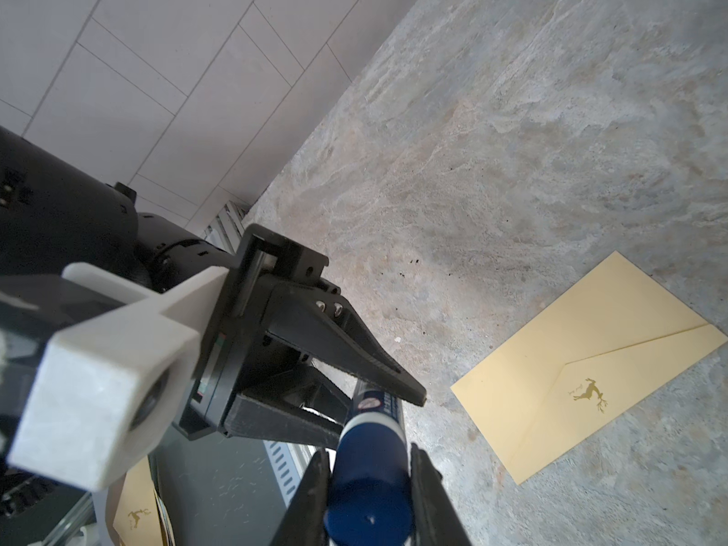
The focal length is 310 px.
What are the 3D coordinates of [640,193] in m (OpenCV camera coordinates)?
(0.286, -0.076, 0.316)

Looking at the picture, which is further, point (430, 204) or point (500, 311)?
point (430, 204)

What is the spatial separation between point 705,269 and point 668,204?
2.65 inches

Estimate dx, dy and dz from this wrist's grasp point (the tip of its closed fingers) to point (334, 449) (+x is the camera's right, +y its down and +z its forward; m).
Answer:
(-0.015, 0.019, 0.045)

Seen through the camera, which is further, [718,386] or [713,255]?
[713,255]

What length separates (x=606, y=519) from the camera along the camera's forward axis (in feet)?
0.838

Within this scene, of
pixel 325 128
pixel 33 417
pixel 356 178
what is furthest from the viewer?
pixel 325 128

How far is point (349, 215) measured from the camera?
0.510 m

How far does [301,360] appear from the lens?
0.171 m

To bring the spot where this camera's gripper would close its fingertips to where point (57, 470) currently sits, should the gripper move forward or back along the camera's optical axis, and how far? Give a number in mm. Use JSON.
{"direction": "back", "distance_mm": 23}

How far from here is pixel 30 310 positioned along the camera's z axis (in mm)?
66

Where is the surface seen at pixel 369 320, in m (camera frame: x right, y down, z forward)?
(0.008, 0.066, 0.435)

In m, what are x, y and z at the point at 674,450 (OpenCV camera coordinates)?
(0.268, 0.143, 0.248)

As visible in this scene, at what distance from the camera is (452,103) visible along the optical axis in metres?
0.468

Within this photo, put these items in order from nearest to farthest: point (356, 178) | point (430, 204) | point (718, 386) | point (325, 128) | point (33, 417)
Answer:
point (33, 417) < point (718, 386) < point (430, 204) < point (356, 178) < point (325, 128)

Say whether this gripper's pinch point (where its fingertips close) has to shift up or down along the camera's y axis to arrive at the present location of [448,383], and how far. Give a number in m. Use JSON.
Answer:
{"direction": "down", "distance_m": 0.069}

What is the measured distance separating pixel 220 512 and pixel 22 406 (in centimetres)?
54.7

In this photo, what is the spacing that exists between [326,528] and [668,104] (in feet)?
1.552

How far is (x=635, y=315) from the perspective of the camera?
0.286m

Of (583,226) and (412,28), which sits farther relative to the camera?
(412,28)

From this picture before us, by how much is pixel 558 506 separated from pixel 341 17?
2.450 feet

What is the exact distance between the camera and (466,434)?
1.085ft

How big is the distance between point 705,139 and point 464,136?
24.4cm

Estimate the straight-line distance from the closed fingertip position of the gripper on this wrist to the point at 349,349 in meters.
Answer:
0.051

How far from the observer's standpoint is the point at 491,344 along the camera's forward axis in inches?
13.58

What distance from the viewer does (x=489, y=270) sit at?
370mm

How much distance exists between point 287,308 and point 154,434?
0.207 ft
